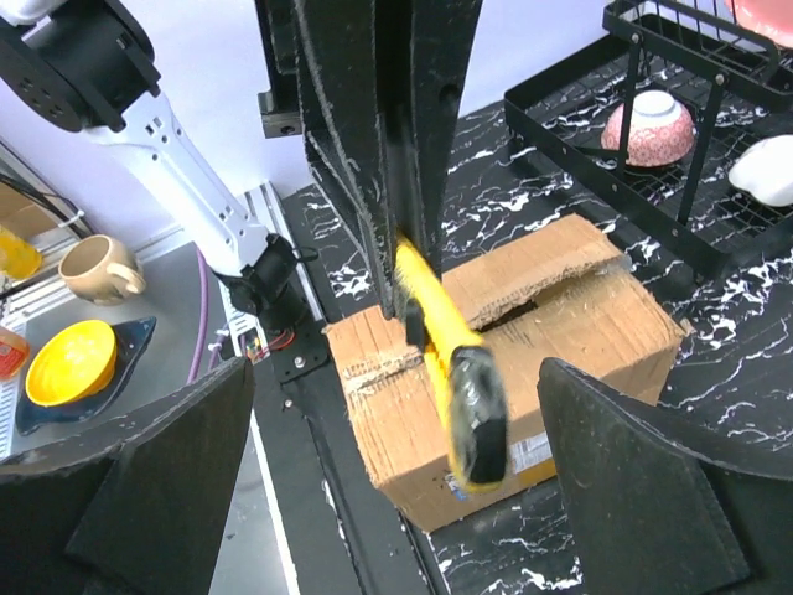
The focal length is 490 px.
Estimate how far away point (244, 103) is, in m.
0.752
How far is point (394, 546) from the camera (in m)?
0.476
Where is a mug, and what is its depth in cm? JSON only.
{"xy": [103, 273], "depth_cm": 69.7}
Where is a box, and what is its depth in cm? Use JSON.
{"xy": [554, 294], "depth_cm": 38.7}
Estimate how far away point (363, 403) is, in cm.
37.2
